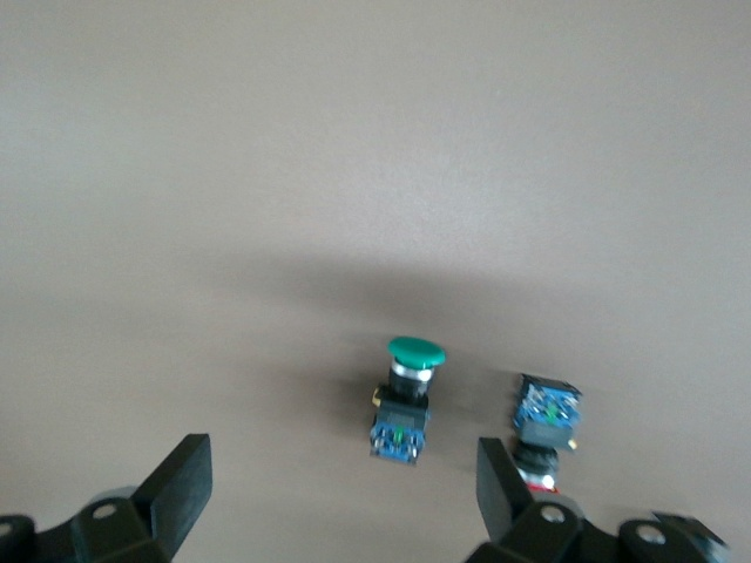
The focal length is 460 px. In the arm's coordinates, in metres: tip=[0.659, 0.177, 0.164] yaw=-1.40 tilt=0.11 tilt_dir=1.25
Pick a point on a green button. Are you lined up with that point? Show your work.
Green button: at (413, 352)
Going straight down, the gripper lands at: (383, 352)
Offset right in the picture ~ 0.023 m
Offset up in the picture ~ 0.007 m
Picture right, in the arm's axes = (cos(yaw), sin(yaw)) = (cos(-1.40), sin(-1.40)) = (0.170, -0.985)
Picture up, in the arm's axes = (-sin(yaw), cos(yaw)) = (0.985, 0.170)
Move = offset right * picture right + offset up * picture up = 0.023 * (0.170, -0.985) + 0.007 * (0.985, 0.170) = (0.011, -0.021) m
Target = tip + move = (0.659, 0.177) + (0.011, -0.021) = (0.670, 0.156) m
Distance to move = sqrt(0.011**2 + (-0.021)**2) = 0.024 m
Lined up (within 0.02 m)? 0.024 >= 0.02, so no
